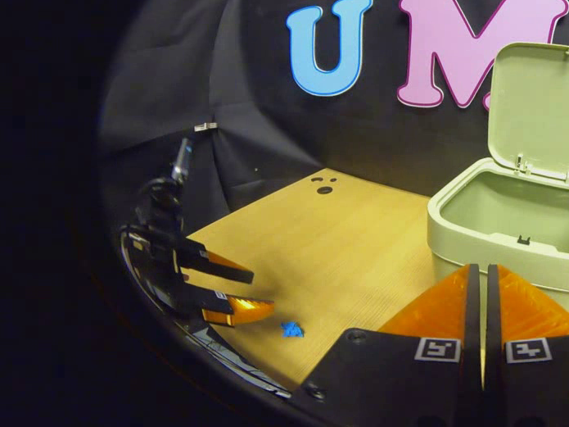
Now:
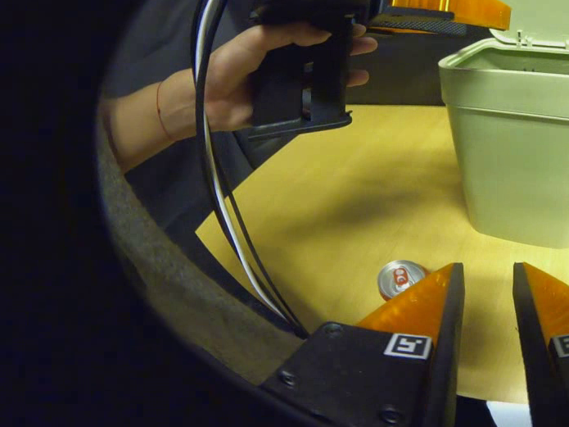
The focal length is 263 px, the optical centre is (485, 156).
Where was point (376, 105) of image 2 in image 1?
[361, 179]
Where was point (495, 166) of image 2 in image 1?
hidden
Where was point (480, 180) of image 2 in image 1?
hidden
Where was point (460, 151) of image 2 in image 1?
hidden
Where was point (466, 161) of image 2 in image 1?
hidden
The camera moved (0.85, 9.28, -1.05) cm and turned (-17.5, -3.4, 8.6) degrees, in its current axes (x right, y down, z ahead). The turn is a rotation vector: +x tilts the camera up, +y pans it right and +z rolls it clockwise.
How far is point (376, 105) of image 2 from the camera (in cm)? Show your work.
In image 1: (361, 179)
Lens distortion: too large to triangulate
Depth ≈ 84.6 cm
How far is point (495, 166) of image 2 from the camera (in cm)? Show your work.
In image 1: hidden, so can't triangulate
Depth ≈ 28.5 cm
